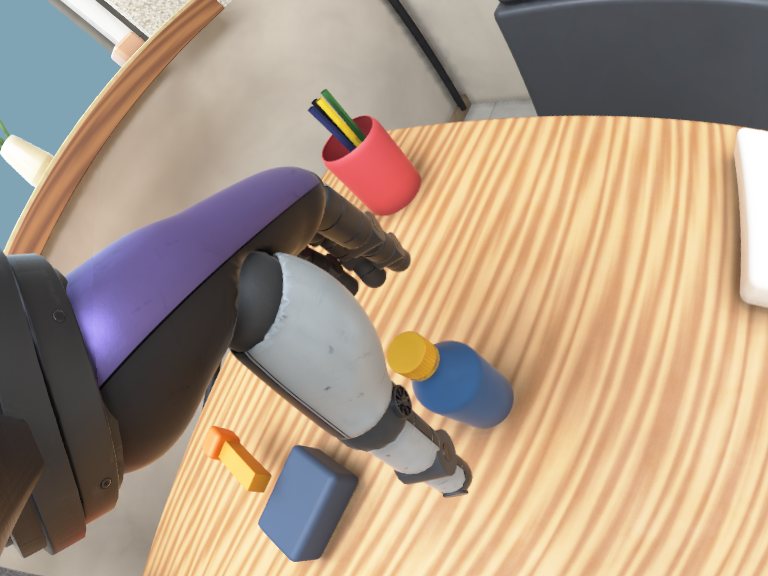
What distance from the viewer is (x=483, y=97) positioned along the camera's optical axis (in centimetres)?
181.6

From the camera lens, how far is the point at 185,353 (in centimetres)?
9.0

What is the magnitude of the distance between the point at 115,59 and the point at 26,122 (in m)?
0.322

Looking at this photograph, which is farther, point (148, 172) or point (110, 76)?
point (148, 172)

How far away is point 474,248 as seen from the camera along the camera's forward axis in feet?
1.613

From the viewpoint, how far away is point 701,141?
34.5 centimetres

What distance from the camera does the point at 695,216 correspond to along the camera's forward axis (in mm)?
324

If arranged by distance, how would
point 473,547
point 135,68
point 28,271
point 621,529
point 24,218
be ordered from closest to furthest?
1. point 28,271
2. point 621,529
3. point 473,547
4. point 24,218
5. point 135,68

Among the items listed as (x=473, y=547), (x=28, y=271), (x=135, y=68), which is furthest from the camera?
(x=135, y=68)

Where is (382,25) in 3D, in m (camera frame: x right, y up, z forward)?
(-0.007, 1.159, 1.356)

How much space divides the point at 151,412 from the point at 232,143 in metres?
1.141

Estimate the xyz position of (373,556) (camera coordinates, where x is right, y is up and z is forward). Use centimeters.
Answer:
(-1.3, -32.2, 36.4)

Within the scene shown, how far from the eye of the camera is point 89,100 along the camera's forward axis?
0.648 metres

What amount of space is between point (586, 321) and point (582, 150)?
0.855ft

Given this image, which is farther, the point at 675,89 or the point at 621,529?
the point at 675,89

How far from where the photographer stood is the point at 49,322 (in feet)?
0.199

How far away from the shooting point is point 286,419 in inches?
21.37

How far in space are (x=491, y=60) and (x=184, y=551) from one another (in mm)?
2153

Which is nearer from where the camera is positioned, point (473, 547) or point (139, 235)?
point (139, 235)

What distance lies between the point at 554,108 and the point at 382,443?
1.070 m

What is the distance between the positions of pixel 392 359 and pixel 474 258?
26.6 cm

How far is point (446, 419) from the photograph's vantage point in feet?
1.328

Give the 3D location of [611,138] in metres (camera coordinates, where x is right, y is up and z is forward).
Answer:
(0.327, 0.215, 0.435)
